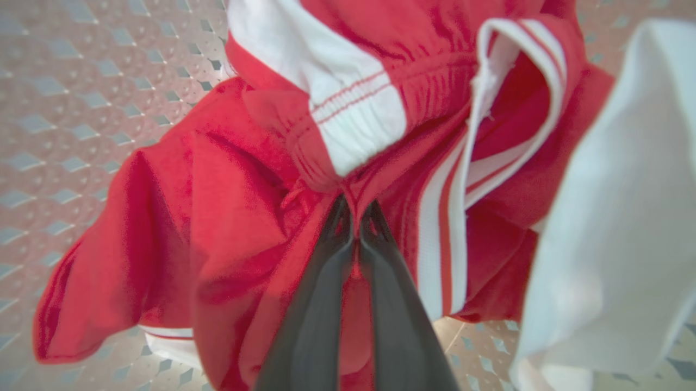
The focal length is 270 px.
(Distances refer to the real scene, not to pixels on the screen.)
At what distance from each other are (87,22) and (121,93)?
2.3 cm

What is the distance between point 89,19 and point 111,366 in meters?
0.13

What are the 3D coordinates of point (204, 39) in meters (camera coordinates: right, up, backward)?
(-0.060, 0.062, -0.109)

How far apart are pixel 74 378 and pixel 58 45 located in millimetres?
113

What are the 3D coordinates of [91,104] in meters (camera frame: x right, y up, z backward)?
(-0.081, 0.026, -0.080)

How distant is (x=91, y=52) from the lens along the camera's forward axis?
0.241 ft

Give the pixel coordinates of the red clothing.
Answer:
[228,179]

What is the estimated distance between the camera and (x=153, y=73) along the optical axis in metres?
0.10

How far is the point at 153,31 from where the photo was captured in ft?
0.29

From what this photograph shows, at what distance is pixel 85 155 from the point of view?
0.274 ft

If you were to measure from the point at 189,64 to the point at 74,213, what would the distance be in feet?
0.23

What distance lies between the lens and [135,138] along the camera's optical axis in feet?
0.33

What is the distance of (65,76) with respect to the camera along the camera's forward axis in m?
0.07

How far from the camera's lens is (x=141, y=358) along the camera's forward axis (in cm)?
11.5

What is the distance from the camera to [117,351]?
10.7 cm
